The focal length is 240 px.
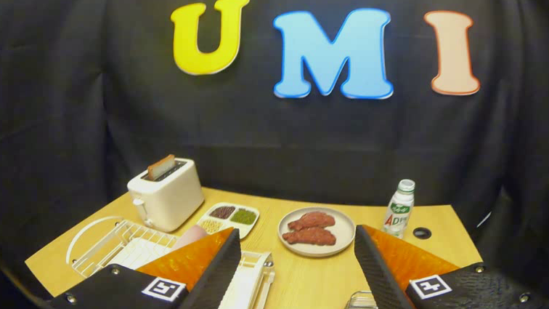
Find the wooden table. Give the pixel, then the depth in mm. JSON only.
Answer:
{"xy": [307, 307], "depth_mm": 352}

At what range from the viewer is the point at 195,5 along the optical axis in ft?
2.022

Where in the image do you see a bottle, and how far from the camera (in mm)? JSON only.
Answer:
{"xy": [401, 207], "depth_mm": 439}

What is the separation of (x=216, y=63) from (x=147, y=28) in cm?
38.1

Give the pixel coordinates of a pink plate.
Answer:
(189, 235)

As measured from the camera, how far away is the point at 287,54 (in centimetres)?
61.0

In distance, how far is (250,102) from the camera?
0.691 meters

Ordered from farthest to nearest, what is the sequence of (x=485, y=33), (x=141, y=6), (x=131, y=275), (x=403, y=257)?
(x=141, y=6)
(x=485, y=33)
(x=403, y=257)
(x=131, y=275)

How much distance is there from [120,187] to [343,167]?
1.038 meters

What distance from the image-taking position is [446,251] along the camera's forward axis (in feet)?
1.355

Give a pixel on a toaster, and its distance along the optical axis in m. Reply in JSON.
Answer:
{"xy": [166, 194], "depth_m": 0.558}

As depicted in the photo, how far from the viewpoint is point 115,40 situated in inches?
29.27

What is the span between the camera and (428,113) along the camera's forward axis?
54.5cm

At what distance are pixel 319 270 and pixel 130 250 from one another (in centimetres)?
45.8

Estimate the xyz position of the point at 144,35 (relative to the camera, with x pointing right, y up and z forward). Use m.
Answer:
(-0.520, 0.499, 0.707)

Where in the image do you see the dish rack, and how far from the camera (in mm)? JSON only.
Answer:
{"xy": [133, 243], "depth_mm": 502}

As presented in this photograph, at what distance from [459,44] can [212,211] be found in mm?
908

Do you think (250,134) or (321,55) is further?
(250,134)

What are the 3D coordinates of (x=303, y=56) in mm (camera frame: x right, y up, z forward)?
(75, 308, 600)

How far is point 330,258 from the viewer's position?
48.2 cm

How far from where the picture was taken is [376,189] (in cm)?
67.0

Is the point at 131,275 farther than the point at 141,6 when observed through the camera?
No
